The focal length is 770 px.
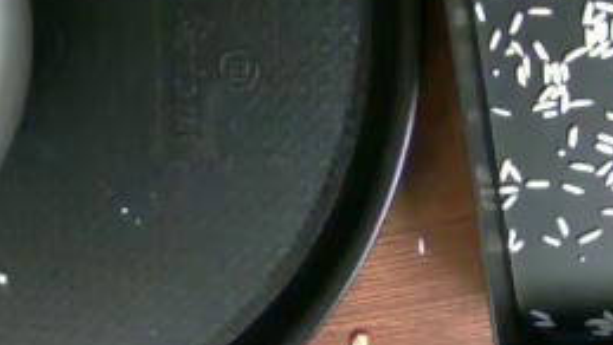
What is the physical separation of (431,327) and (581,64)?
0.102 m

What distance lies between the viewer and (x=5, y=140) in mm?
281

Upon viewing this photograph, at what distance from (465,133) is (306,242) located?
0.066 meters

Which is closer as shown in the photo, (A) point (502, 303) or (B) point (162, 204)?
(A) point (502, 303)

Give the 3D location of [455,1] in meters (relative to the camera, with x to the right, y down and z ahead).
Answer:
(0.044, -0.053, 0.248)

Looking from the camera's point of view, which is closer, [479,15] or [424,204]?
[479,15]

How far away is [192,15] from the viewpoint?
0.269m

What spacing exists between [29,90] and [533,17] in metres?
0.179

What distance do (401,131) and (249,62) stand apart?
5.8cm

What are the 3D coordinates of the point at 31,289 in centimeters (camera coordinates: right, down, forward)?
(-11.4, 4.9, 30.6)

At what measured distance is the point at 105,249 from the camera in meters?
0.297

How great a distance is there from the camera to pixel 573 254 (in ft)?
0.901

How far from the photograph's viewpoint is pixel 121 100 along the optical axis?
0.281 m

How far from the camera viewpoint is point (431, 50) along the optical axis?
0.264 metres

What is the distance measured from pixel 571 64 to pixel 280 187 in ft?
0.331

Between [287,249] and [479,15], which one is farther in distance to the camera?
[287,249]

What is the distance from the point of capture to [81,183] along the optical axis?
0.291 metres

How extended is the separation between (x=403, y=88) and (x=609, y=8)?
0.213ft

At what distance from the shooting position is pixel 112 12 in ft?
0.895

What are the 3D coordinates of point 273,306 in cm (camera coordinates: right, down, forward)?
(-1.4, 4.9, 29.1)

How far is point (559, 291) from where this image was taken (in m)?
0.279
